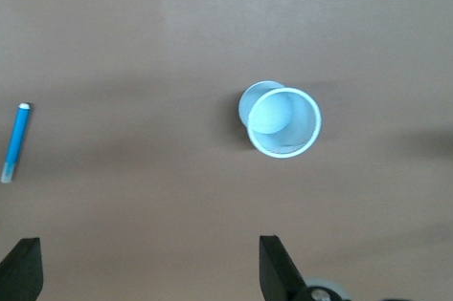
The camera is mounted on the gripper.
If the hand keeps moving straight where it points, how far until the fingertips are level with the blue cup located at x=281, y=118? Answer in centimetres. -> Looking down the gripper's axis, the fingertips are behind the blue cup located at x=281, y=118 by 38.2 centimetres.
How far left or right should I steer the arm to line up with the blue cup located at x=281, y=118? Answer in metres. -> Taken left-right from the claw, the blue cup located at x=281, y=118 is located 0.169 metres to the right.
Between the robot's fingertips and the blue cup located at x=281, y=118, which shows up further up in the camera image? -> The blue cup located at x=281, y=118 is further up in the camera image.
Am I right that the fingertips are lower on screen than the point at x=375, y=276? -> No.
